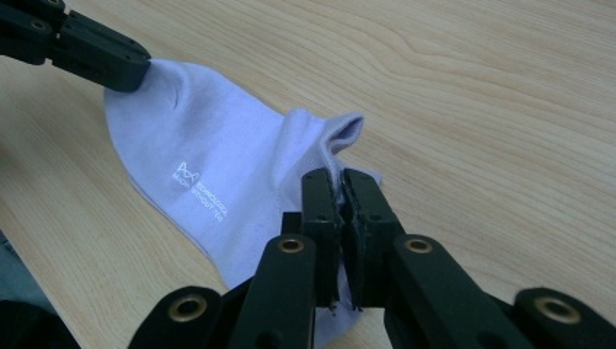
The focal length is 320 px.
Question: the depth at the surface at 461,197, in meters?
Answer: 0.159 m

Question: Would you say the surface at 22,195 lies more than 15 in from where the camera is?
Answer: No

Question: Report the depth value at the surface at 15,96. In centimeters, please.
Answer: 23.9 cm

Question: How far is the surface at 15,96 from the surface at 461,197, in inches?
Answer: 12.5 in

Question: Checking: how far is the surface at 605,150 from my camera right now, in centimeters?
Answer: 16.2 cm

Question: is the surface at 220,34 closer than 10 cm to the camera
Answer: No

